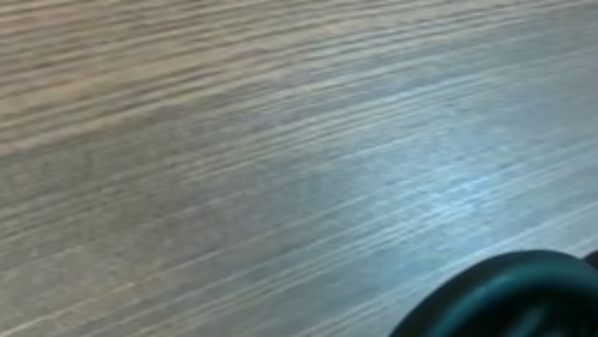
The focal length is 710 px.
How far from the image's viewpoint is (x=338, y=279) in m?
0.23

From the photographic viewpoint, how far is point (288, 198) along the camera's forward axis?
0.23m

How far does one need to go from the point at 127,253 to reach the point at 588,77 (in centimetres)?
21.4

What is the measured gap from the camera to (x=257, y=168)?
22.8 centimetres

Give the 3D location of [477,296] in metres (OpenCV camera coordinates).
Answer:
(0.019, 0.014, 0.075)

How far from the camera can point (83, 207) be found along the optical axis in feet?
0.66

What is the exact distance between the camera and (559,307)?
0.273 ft

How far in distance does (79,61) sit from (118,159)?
0.03 m

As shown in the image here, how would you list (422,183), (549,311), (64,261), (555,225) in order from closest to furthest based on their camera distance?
(549,311) → (64,261) → (422,183) → (555,225)

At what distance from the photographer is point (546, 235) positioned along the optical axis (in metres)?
0.28

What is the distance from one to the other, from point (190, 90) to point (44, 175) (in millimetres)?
52

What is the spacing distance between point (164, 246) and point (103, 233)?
1.8cm

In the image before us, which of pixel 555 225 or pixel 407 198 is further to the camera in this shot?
pixel 555 225

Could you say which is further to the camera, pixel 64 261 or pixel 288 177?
pixel 288 177

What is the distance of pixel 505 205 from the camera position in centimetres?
27.1

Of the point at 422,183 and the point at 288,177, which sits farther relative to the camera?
the point at 422,183

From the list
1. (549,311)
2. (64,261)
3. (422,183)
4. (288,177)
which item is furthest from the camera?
(422,183)

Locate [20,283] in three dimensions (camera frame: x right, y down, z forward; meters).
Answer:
(-0.075, 0.031, 0.188)

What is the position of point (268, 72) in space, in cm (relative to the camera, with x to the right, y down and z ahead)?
(-1.0, -3.1, 23.7)

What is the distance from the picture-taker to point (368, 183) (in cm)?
24.5

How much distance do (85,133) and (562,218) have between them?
0.615ft

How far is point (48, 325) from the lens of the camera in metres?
0.19

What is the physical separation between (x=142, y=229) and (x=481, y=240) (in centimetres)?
12.7
